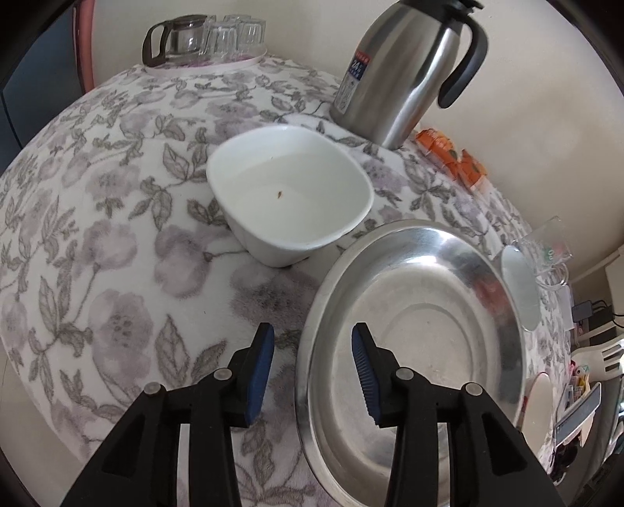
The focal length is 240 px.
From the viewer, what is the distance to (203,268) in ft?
0.566

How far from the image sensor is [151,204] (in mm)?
178

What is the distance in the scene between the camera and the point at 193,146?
211mm

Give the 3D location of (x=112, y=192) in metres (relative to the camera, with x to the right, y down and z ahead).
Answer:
(-0.199, -0.077, 0.170)

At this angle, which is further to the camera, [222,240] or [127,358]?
[222,240]

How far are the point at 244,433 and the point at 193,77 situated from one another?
494mm

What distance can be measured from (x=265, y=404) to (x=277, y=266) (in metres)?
0.105

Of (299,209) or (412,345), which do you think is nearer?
(412,345)

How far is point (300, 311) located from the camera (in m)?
0.181

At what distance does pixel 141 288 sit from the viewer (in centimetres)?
15.1

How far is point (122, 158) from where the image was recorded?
185mm

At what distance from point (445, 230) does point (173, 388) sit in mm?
242

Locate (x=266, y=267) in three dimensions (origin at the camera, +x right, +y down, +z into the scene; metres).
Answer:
(-0.035, -0.001, 0.188)

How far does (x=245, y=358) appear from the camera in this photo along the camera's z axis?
3.53 inches

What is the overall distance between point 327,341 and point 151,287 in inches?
5.37

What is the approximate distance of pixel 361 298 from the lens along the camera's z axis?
16.5 centimetres

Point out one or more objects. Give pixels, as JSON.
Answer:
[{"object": "floral tablecloth", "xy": [97, 218]}]

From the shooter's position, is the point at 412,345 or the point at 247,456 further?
the point at 412,345
